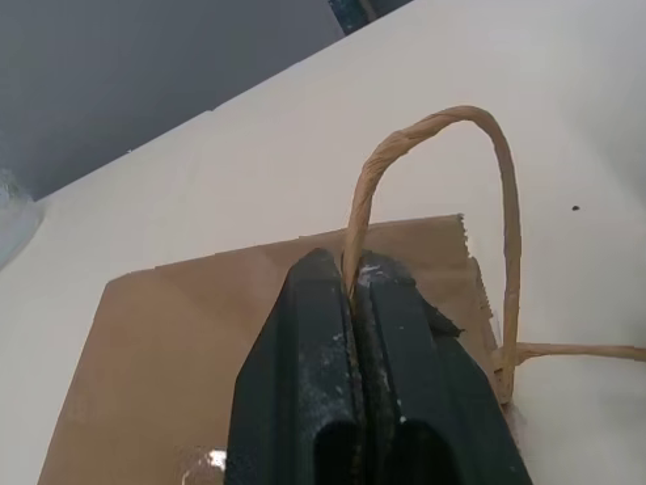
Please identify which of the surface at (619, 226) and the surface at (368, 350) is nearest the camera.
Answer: The surface at (368, 350).
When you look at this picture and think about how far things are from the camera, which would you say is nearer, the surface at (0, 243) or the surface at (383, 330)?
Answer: The surface at (383, 330).
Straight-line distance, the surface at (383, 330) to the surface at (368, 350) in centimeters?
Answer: 0.3cm.
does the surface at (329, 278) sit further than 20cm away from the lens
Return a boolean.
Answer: False
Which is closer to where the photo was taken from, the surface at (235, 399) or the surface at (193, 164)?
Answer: The surface at (235, 399).
